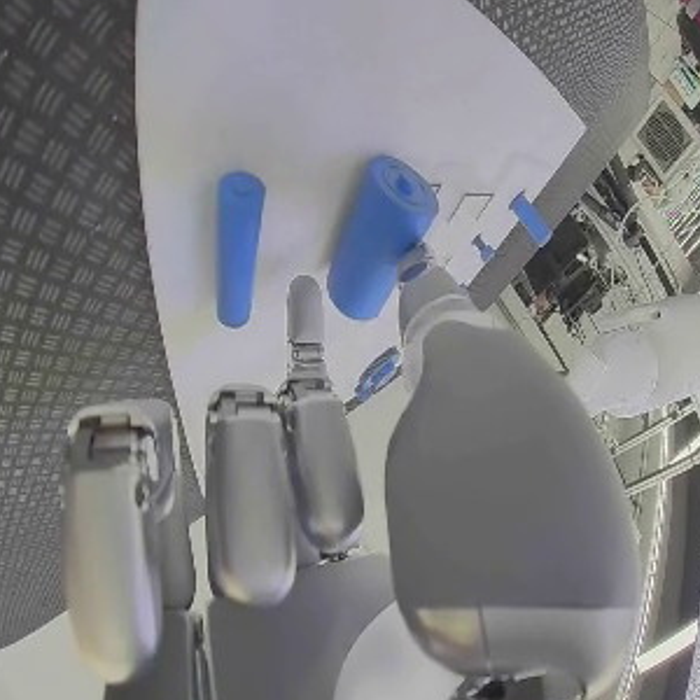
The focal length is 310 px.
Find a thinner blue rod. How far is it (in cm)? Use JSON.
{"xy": [239, 243], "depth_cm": 9.0}
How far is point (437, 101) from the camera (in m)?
0.12
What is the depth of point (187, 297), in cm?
11.0
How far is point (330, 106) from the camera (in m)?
0.09
